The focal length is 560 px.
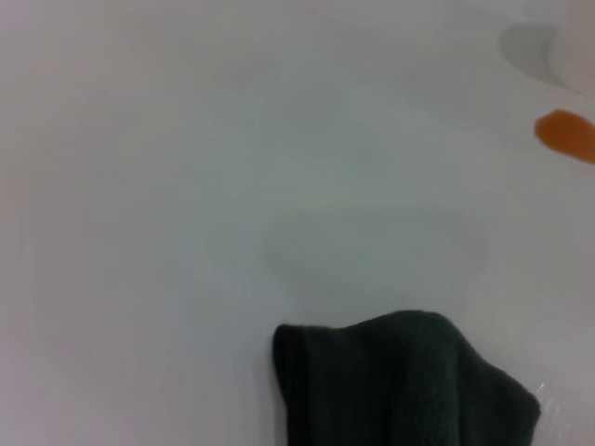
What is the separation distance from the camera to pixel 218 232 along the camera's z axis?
0.258 metres

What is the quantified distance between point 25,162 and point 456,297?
0.689ft

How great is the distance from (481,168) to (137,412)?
0.208m

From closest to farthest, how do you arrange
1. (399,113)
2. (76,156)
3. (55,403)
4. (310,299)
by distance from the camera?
(55,403) < (310,299) < (76,156) < (399,113)

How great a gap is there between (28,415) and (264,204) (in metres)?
0.131

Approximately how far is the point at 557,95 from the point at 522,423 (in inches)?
8.62

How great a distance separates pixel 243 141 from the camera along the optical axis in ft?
0.972

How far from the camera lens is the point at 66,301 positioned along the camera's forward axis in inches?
9.06

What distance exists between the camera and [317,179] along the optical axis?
0.285 metres

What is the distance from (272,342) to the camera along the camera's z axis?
0.228m

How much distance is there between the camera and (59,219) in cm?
25.4

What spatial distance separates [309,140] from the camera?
30.2cm

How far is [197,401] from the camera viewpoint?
210 mm

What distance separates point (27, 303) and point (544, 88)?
1.018ft

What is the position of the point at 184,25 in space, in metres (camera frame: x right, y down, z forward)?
(-0.066, -0.124, 0.354)

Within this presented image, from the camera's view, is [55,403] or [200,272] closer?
[55,403]

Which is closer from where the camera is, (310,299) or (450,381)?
(450,381)

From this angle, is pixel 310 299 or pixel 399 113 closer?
pixel 310 299

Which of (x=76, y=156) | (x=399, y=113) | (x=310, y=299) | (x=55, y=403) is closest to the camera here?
(x=55, y=403)

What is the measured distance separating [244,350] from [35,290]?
0.089m

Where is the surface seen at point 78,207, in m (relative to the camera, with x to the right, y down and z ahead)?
(-0.097, -0.008, 0.259)

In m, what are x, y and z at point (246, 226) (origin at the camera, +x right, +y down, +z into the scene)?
(-0.021, 0.000, 0.262)

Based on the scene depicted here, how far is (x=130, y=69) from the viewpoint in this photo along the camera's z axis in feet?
1.060
